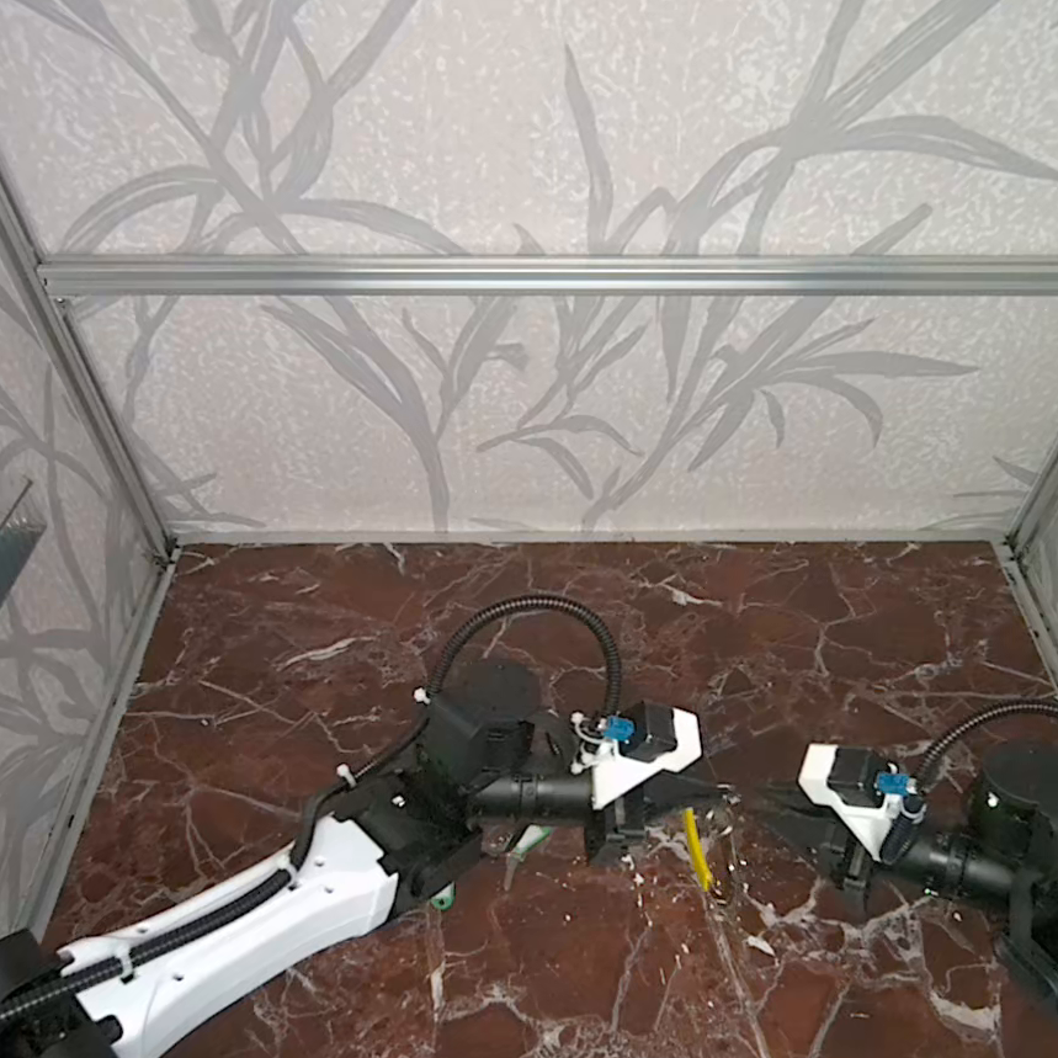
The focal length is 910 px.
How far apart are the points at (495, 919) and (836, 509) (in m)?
0.732
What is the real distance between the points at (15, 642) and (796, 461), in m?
0.951
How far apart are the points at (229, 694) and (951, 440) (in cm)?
96.2
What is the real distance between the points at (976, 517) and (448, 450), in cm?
73.8
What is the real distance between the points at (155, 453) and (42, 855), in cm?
50.1
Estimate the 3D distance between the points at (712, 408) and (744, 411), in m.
0.042
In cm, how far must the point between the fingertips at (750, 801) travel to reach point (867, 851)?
10.2
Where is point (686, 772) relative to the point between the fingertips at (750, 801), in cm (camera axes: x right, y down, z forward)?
-6.5, -3.9, -10.4
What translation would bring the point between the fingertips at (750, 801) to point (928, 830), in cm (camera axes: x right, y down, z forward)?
10.5, 0.5, -7.6
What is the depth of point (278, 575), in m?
1.198
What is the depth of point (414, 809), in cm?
59.1
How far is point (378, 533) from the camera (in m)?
1.268
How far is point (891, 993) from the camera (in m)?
0.860
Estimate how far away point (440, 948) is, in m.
0.886
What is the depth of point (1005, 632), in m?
1.147
